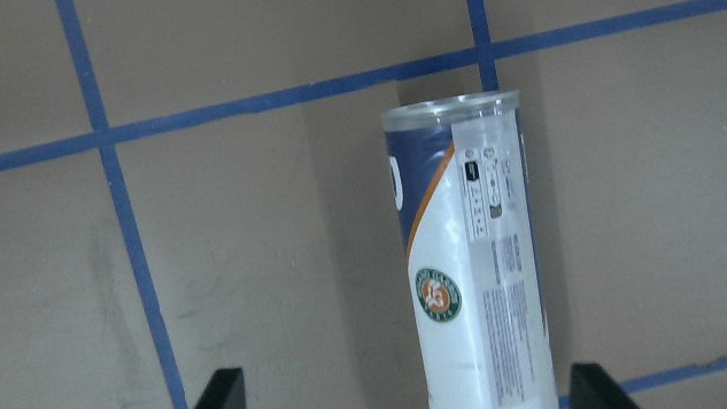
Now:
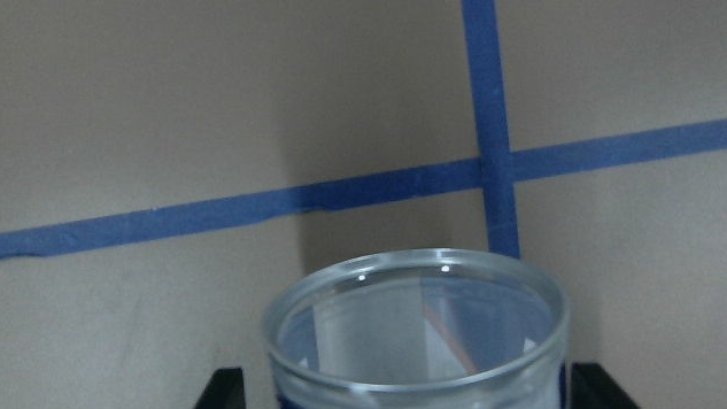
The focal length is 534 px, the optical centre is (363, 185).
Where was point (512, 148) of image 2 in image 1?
[492, 41]
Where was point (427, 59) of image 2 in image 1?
out of view
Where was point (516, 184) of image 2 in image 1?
[495, 60]
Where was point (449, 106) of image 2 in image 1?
[458, 21]
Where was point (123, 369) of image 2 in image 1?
[295, 174]
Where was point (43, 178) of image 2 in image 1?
[255, 70]
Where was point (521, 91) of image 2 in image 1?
[494, 11]
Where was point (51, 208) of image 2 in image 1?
[259, 86]
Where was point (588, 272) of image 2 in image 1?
[538, 107]
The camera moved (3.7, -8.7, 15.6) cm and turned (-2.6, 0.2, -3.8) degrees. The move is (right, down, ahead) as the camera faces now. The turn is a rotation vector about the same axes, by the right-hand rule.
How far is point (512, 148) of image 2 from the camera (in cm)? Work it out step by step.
In image 1: (492, 41)
Lens distortion: small
With the camera's turn undone = (492, 41) rotated by (2.6, -0.2, 3.8) degrees = (502, 24)
Shift in y = 24 - 148 = -124 px
Pixels from centre = 24 - 185 = -161 px
Depth = (focal length · move down - pixels from centre · move ahead) / shift = (534 · (-8.7) - (-161) · 15.6) / (-124) = (-4645.8 - (-2511.6)) / (-124) = -2134.2 / (-124) = 17.2 cm
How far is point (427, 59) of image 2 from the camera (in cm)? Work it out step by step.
In image 1: out of view, so can't triangulate
Depth by eye ≈ 16.3 cm
